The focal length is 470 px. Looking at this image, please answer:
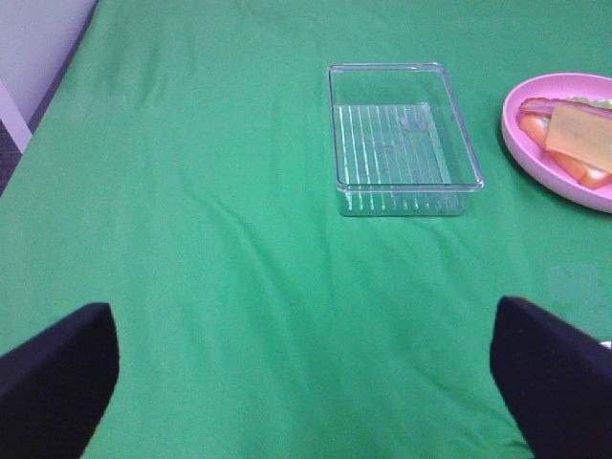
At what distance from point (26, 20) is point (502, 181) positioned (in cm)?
57.8

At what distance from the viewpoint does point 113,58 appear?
62.8 centimetres

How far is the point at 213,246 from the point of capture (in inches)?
17.20

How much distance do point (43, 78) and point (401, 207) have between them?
1.567 feet

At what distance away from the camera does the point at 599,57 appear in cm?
64.6

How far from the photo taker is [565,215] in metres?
0.467

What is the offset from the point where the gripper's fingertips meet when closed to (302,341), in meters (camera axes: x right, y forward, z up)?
(-0.001, 0.257, -0.075)

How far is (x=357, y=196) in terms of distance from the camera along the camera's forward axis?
462 mm

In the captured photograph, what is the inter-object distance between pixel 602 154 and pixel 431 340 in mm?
274

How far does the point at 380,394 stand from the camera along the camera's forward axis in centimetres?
35.3

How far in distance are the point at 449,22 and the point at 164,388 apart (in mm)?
624

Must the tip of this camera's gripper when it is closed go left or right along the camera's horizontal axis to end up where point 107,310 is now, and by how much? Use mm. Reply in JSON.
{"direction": "left", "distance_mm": 47}

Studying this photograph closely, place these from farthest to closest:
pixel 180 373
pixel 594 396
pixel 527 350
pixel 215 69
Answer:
1. pixel 215 69
2. pixel 180 373
3. pixel 527 350
4. pixel 594 396

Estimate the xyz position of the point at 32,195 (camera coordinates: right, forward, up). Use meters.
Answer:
(-0.269, 0.473, 0.013)

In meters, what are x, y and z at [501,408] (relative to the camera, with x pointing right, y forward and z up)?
(0.144, 0.348, -0.146)

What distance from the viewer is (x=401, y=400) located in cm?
35.0

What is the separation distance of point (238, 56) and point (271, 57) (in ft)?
0.143

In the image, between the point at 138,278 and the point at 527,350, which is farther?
the point at 138,278

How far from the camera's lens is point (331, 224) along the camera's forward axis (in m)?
0.456

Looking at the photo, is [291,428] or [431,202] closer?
[291,428]

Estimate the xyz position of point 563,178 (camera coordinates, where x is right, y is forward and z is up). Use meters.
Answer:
(0.248, 0.455, 0.029)

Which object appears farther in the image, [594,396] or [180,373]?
[180,373]

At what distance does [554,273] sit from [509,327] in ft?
1.173

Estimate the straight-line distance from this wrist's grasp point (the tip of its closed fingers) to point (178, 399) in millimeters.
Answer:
268

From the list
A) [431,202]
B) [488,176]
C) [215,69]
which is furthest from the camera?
[215,69]

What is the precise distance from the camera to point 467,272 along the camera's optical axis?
423mm

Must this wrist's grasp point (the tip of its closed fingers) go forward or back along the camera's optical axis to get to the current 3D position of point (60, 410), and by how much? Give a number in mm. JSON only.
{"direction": "back", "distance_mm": 26}
